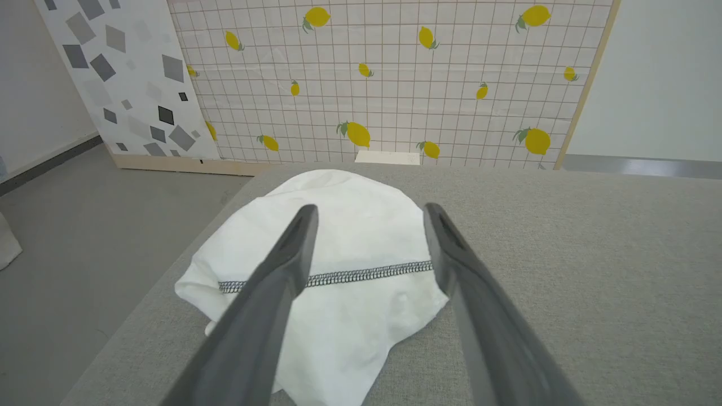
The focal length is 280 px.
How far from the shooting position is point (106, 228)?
3.219 feet

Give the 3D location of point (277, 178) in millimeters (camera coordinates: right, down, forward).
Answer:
(-141, -25, 479)

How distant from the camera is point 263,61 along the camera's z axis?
90.1 centimetres

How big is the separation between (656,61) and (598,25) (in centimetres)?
40.1

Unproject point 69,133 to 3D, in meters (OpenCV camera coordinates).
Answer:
(-1.546, -0.318, 1.406)

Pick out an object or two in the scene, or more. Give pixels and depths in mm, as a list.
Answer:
- garment (361, 237): 222 mm

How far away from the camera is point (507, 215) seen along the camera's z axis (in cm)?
34.5

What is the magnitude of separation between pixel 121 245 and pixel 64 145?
3.307ft

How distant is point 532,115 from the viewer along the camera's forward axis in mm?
865

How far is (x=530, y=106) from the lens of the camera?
33.48 inches

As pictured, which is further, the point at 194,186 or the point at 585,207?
the point at 194,186

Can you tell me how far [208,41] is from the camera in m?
0.887

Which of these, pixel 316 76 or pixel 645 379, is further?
pixel 316 76

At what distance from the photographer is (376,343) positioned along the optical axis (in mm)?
195

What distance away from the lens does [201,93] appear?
99.7 cm

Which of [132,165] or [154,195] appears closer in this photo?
[154,195]

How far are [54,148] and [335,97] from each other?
156.0cm

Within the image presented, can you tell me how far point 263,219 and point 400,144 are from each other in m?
0.817
